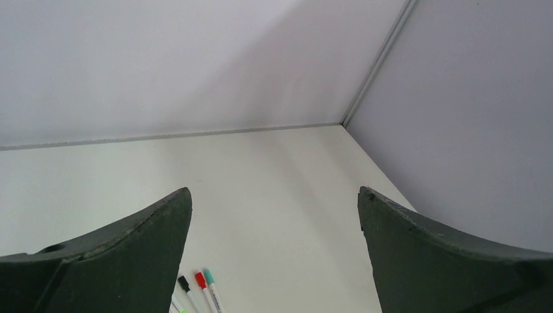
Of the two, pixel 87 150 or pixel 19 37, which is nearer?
pixel 19 37

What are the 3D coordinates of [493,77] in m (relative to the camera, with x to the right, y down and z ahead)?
(0.585, -0.219, 0.753)

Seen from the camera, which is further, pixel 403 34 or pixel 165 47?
pixel 403 34

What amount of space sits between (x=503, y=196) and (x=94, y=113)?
1.102 metres

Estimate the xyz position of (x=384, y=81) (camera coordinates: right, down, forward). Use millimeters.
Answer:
(393, -281, 1030)

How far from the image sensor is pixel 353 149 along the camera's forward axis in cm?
107.2

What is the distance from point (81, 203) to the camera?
60.6 cm

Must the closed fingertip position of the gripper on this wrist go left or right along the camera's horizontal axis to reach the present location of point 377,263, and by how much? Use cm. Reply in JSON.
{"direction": "right", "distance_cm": 4.5}

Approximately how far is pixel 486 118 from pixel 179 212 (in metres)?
0.914

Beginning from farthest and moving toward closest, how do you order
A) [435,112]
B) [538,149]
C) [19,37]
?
1. [435,112]
2. [538,149]
3. [19,37]

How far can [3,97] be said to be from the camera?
0.581 meters

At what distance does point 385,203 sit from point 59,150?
81.3 centimetres

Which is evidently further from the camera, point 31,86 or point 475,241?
point 31,86

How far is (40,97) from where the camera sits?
60.9cm

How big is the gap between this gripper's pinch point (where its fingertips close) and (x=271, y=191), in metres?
0.653

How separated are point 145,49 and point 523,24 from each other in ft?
3.007

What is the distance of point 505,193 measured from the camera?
76.1 cm

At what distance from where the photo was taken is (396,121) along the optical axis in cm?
101.0

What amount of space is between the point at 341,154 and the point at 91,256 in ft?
3.275

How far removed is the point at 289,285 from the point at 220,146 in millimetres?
450

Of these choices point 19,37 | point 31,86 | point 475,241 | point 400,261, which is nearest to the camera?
point 475,241

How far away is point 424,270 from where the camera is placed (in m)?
0.082

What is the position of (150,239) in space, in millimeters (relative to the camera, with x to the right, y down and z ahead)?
(-45, 29, 100)

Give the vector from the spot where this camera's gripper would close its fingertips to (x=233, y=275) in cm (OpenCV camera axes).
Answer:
(-9.3, 23.4, 44.8)

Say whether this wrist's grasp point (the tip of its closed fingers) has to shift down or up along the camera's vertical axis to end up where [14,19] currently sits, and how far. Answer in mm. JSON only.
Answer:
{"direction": "up", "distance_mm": 268}

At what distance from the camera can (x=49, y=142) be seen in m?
0.687

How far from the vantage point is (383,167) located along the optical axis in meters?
1.083
